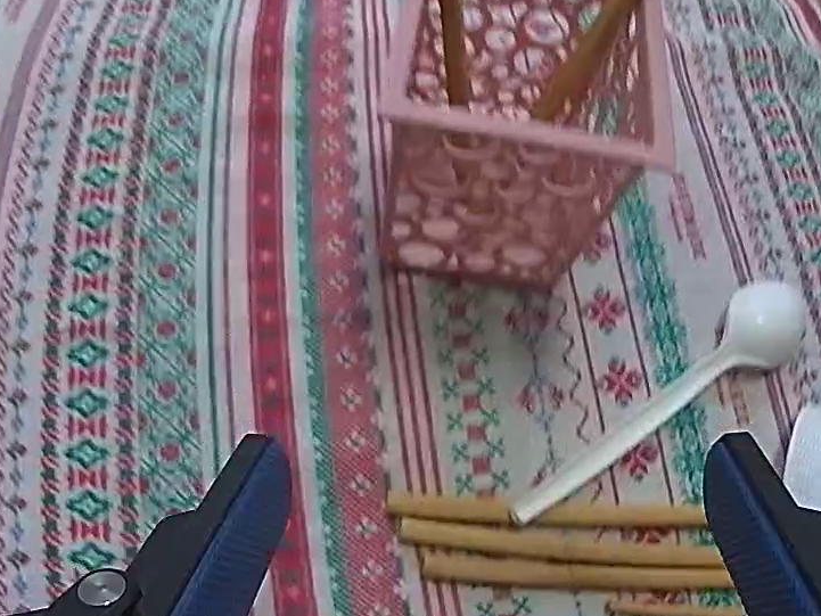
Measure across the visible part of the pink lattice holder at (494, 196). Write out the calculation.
Real span ≈ 7.7 cm
Edge pixels: (381, 96), (672, 135)
Apparent span = √((672 - 381)² + (135 - 96)²) = 294 px
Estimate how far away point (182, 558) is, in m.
0.079
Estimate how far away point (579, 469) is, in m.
0.235
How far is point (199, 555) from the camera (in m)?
0.080
